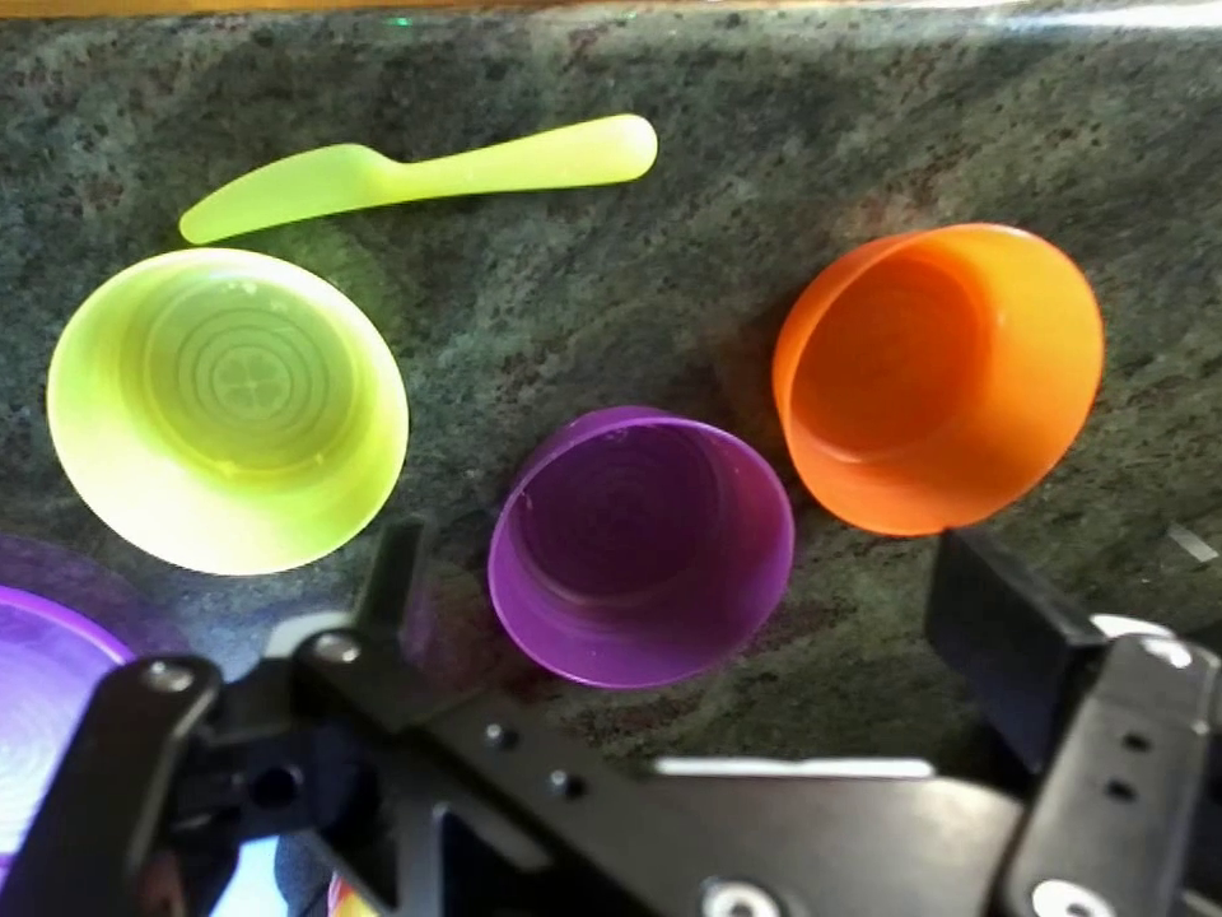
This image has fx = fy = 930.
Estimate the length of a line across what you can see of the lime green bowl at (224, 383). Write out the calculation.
Real size ≈ 12.2 cm
Opposite edges: (47, 411), (406, 411)
Apparent size = 406 - 47 = 359 px
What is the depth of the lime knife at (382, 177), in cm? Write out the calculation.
Real size ≈ 16.6 cm
Opposite edges: (195, 205), (655, 137)
Apparent size = sqrt((655 - 195)^2 + (205 - 137)^2) = 465 px
Depth = focal length * real size / apparent size = 930 * 16.6 / 465 = 33.2 cm
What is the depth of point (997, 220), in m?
0.365
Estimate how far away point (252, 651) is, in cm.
41.5
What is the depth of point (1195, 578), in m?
0.445
